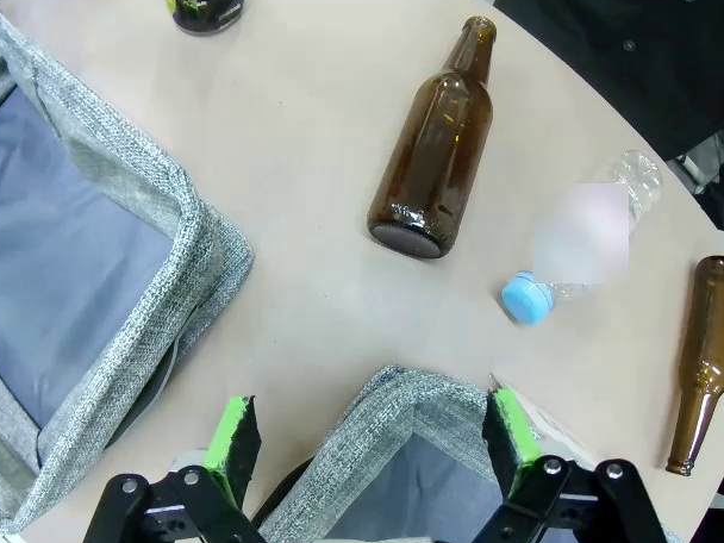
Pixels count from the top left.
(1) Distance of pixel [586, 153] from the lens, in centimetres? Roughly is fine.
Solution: 32 centimetres
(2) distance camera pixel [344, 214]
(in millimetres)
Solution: 276 millimetres
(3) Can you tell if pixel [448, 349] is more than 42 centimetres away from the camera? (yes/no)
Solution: no
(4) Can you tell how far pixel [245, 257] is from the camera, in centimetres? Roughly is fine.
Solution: 26 centimetres
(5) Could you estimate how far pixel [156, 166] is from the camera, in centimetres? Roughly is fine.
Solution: 15 centimetres
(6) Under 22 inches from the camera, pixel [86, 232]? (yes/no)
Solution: yes
